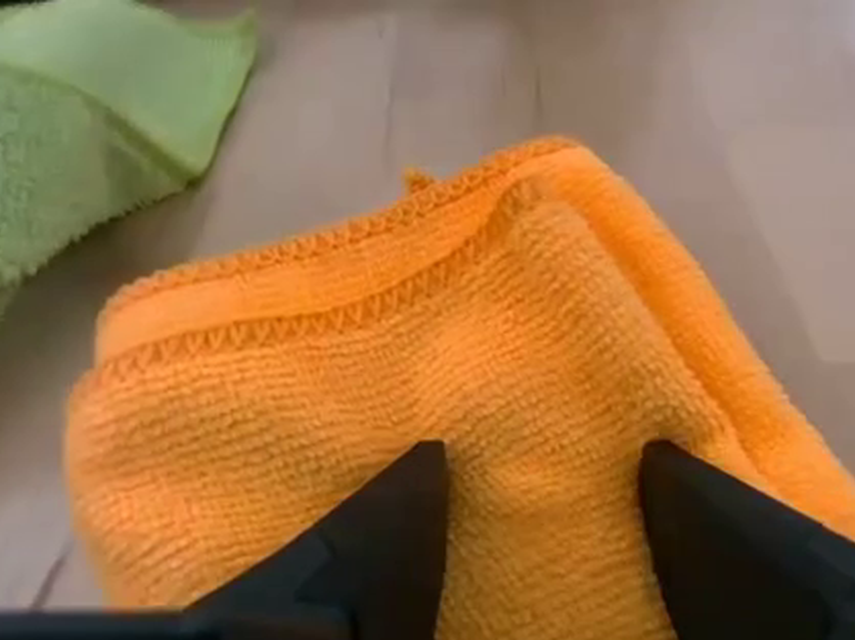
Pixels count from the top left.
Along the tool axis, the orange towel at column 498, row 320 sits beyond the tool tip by 1.5 cm.
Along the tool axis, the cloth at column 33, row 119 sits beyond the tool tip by 7.2 cm.
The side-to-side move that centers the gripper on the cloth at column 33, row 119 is 11.9 cm to the left.
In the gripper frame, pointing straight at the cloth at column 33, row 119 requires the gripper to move up.
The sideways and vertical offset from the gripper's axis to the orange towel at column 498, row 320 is 1.0 cm to the left and 2.3 cm up.
